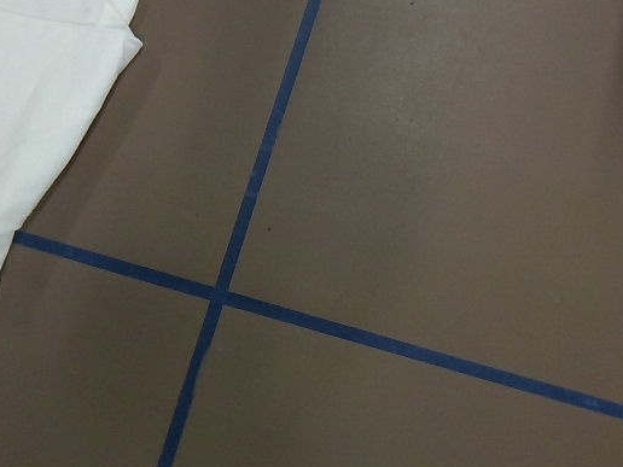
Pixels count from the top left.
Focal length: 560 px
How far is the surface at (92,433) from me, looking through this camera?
~39 cm
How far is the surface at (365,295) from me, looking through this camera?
~41 cm
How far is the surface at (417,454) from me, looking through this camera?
~40 cm
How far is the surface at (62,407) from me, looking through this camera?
~39 cm
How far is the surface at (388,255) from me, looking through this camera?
~42 cm
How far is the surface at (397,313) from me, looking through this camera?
~41 cm
